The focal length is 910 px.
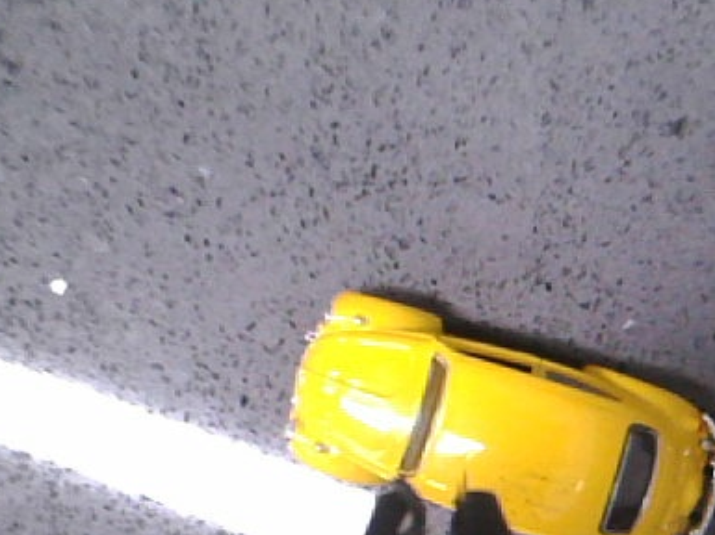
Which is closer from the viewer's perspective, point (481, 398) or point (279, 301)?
point (481, 398)

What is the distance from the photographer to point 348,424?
0.221 meters

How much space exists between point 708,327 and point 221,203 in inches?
5.38

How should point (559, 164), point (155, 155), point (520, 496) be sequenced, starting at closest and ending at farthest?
point (520, 496), point (559, 164), point (155, 155)

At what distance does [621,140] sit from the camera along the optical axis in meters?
0.241

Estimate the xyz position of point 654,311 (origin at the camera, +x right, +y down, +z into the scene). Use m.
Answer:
(0.079, 0.011, 0.235)

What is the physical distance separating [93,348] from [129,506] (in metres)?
0.045

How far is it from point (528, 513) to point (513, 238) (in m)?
0.076

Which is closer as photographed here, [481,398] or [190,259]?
[481,398]

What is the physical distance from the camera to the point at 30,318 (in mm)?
266

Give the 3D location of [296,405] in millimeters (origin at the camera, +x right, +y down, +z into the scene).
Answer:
(-16, 35, 232)

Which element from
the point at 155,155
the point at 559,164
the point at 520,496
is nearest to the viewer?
the point at 520,496

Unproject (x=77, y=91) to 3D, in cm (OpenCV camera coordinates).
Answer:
(-7.9, -5.0, 27.0)

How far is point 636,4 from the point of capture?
0.245 meters

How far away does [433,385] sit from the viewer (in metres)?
0.214

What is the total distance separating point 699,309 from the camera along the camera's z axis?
23.3 centimetres

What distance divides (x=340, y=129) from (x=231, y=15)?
0.150ft

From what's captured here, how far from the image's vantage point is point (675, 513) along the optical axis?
21.1cm

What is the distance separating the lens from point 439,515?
9.52 inches

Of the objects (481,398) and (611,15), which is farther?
(611,15)

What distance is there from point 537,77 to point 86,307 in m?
0.141

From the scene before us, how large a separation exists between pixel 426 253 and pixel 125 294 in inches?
3.36

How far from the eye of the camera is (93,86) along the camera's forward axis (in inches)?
10.61
